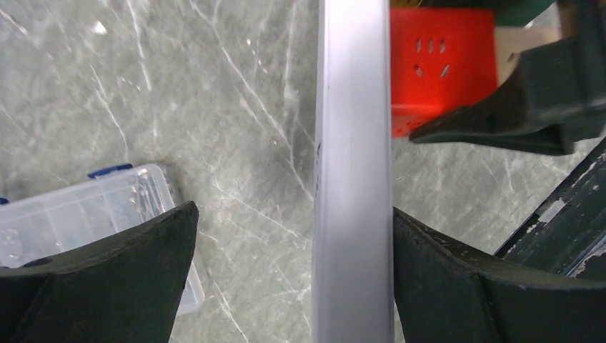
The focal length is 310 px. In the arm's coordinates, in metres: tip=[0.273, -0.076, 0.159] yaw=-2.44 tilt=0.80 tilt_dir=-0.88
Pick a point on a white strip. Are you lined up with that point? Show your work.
White strip: at (352, 278)
Where the gripper would land if lowered vertically: (295, 177)
Error right in the picture: about 0.025 m
Error up in the picture: about -0.018 m
Picture right, in the arm's axes = (cos(yaw), sin(yaw)) = (cos(-2.44), sin(-2.44)) = (-0.764, -0.645)
Picture up, in the arm's axes = (-sin(yaw), cos(yaw)) = (0.645, -0.764)
Move = error right * picture right + error up * picture up = 0.025 * (-0.764, -0.645) + (-0.018) * (0.645, -0.764) = (-0.031, -0.002) m
Target = tip + move = (0.273, -0.076) + (-0.031, -0.002) = (0.242, -0.078) m
Distance to move = sqrt((-0.031)^2 + (-0.002)^2) = 0.031 m
Lined up (within 0.02 m)? 0.031 >= 0.02, so no
